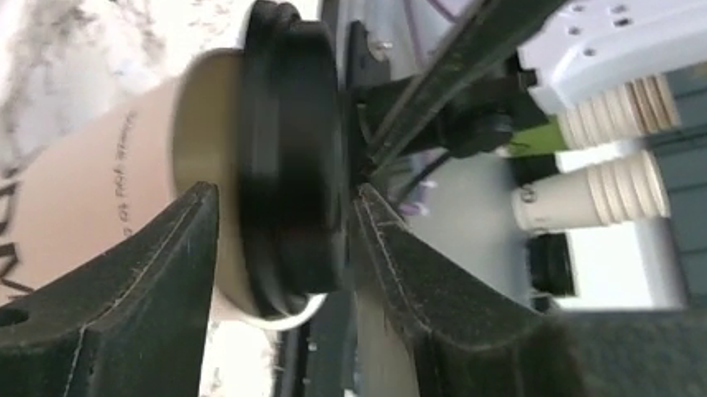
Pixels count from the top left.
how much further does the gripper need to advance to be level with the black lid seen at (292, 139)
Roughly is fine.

Approx. 2 centimeters.

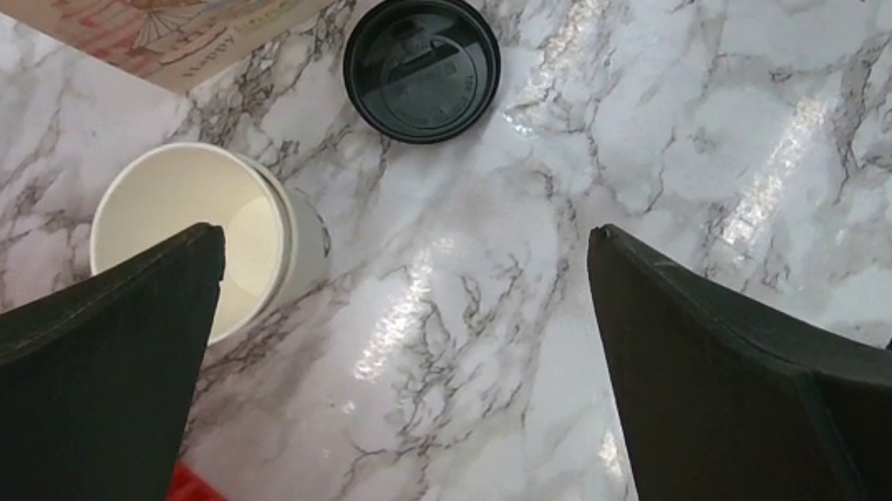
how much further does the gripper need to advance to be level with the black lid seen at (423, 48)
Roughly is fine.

Approx. 22 centimeters.

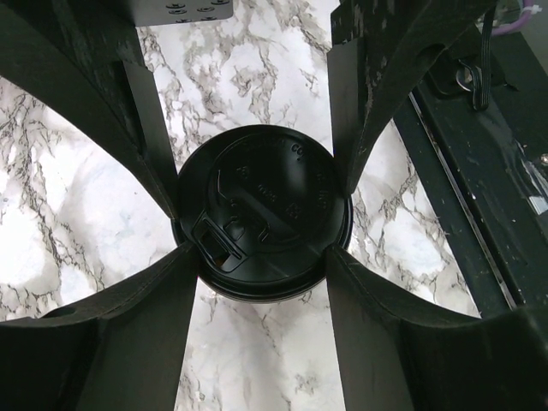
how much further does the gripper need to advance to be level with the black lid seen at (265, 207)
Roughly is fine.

Approx. 2 centimeters.

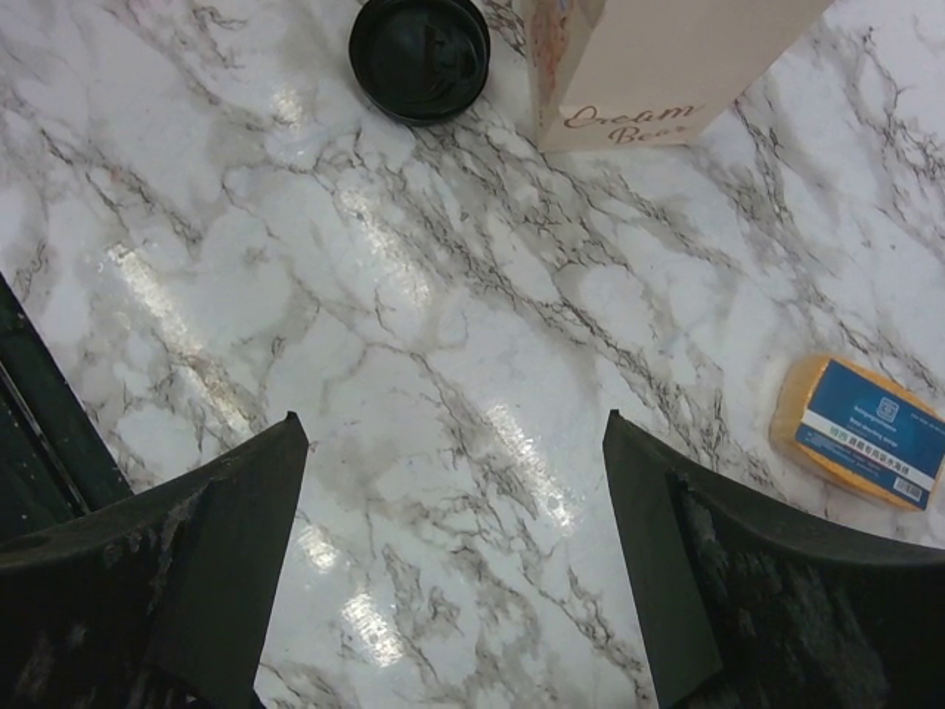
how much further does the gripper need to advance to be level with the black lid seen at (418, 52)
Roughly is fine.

Approx. 33 centimeters.

